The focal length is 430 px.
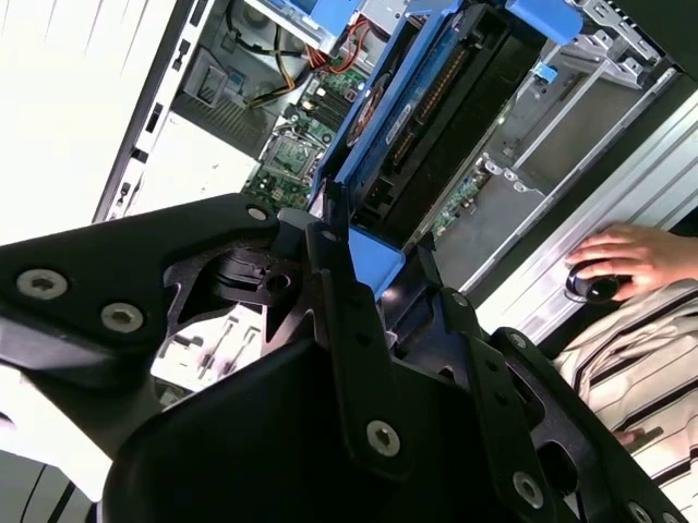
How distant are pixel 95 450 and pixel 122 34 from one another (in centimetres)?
33.4

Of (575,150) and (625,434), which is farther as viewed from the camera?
(625,434)

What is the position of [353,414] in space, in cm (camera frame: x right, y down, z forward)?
(0.1, 2.4, 6.7)

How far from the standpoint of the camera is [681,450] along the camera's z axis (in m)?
0.74

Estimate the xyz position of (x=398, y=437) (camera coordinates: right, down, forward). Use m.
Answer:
(0.008, 0.028, 0.067)

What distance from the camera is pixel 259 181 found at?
0.53m

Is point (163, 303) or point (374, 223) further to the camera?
point (374, 223)

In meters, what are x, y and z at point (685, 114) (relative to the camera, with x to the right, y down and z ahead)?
(0.402, -0.172, 0.508)

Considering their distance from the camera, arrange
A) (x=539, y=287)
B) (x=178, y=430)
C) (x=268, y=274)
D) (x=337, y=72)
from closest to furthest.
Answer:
(x=178, y=430), (x=268, y=274), (x=337, y=72), (x=539, y=287)

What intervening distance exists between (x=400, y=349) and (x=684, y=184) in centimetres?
61.2

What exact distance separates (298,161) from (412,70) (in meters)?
0.38

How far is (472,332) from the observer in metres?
0.11

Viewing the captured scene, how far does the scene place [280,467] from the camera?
0.201ft

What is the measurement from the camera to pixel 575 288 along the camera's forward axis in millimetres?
601

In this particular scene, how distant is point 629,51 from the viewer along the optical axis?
1.077 ft

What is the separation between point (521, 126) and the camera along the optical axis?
0.51 meters

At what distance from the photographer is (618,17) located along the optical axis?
12.08 inches

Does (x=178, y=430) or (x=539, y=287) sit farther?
(x=539, y=287)

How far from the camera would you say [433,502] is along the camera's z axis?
0.215ft

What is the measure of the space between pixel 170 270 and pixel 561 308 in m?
0.68

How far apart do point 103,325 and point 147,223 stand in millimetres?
28

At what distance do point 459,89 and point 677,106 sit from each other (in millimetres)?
308

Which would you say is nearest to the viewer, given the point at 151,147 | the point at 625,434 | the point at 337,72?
the point at 151,147
